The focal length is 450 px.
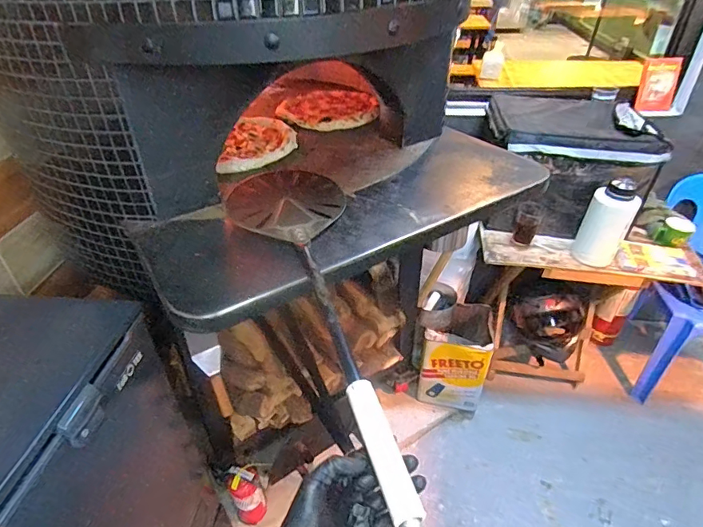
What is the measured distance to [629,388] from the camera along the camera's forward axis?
6.361 feet

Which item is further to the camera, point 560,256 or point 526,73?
point 526,73

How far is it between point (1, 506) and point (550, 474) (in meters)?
1.65

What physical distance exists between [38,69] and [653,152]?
157.0cm

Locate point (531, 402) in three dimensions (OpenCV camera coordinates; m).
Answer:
(0.723, 0.563, 1.882)

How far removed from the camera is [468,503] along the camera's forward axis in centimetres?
155.9

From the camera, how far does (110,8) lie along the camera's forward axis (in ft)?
2.00

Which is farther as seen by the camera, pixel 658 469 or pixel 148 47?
pixel 658 469

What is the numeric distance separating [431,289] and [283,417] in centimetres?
66.7

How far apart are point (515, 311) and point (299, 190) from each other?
1335mm

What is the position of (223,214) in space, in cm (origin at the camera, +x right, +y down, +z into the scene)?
(-24.6, -9.4, 85.0)

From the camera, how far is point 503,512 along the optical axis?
60.49 inches

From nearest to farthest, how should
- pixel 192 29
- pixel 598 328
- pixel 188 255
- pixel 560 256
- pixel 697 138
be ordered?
pixel 192 29
pixel 188 255
pixel 560 256
pixel 697 138
pixel 598 328

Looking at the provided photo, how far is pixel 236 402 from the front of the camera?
1285mm

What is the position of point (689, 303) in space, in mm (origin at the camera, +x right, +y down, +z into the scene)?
(1208, 142, 1709)

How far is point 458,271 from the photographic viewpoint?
1.75 m

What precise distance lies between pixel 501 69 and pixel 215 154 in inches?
83.13

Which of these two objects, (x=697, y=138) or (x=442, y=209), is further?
(x=697, y=138)

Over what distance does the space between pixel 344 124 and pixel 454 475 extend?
1.27 metres

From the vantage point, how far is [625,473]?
1632mm

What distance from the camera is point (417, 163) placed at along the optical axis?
102.5 centimetres

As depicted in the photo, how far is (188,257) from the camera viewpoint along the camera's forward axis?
73.1cm

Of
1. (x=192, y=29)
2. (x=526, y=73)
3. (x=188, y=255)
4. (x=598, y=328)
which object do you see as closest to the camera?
(x=192, y=29)
